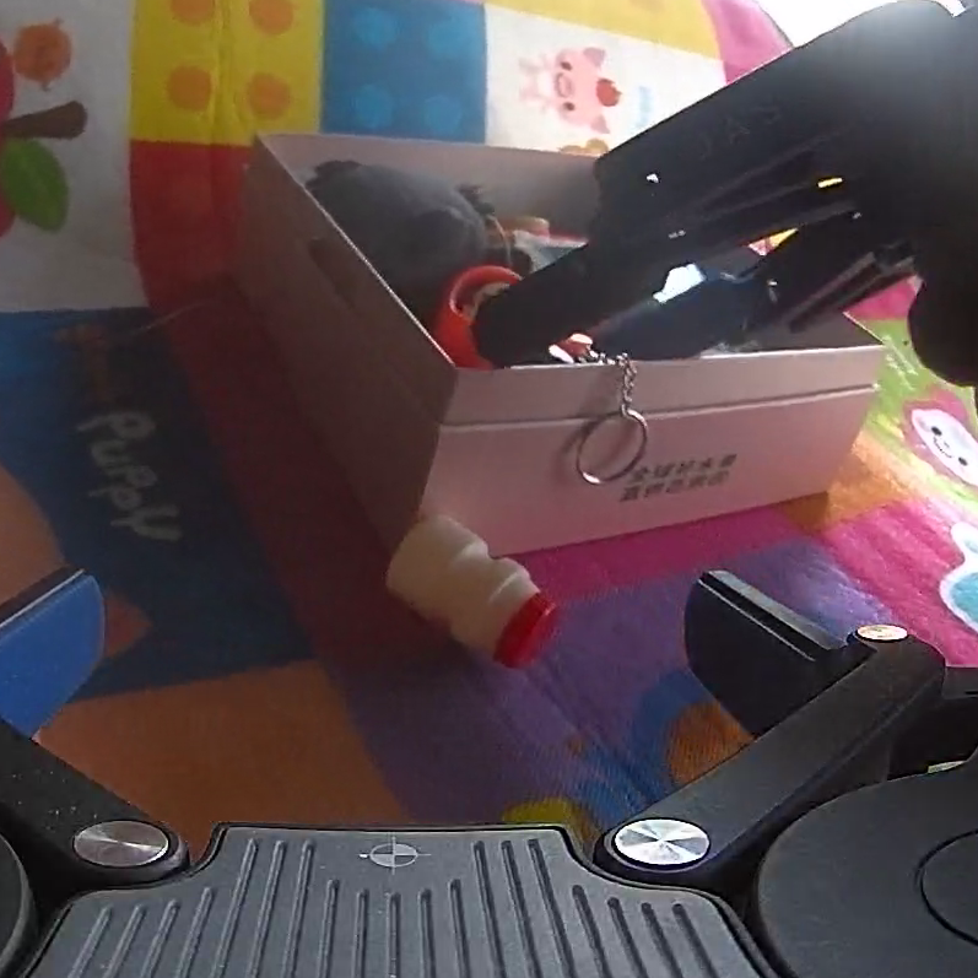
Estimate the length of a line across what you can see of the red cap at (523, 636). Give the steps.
True span ≈ 2.1 cm
Opposite edges: (503, 665), (550, 599)
Span in pixels = √((550 − 503)² + (665 − 599)²) = 81 px
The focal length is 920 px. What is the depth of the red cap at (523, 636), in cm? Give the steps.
Distance from the camera = focal length × true span / span in pixels = 920 × 2.1 / 81 = 23.9 cm
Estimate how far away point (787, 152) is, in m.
0.161
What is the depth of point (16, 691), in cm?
10.5
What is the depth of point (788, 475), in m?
0.325
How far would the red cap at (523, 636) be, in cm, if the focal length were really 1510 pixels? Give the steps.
Distance from the camera = focal length × true span / span in pixels = 1510 × 2.1 / 81 = 39.1 cm
